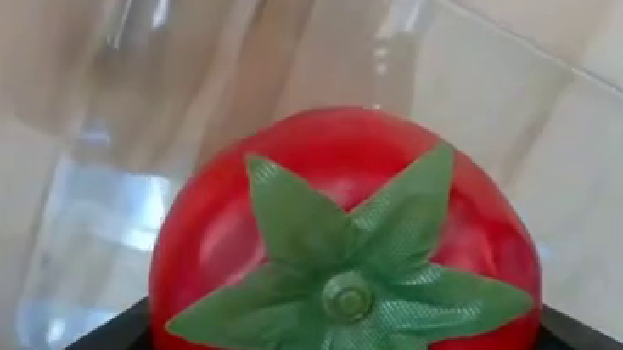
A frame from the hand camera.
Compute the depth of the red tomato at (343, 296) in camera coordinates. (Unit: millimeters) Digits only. 75
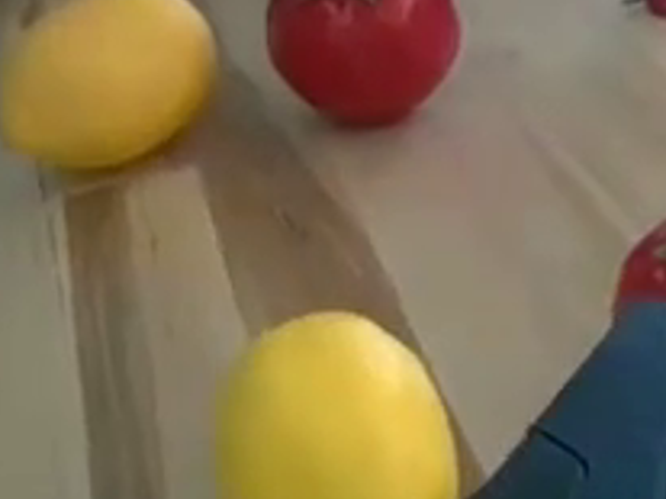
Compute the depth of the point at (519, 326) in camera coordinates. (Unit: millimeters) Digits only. 297
